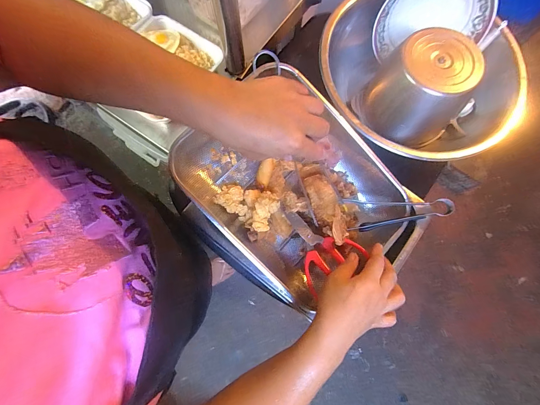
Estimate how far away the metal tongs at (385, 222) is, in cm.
41.9
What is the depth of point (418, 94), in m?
0.428
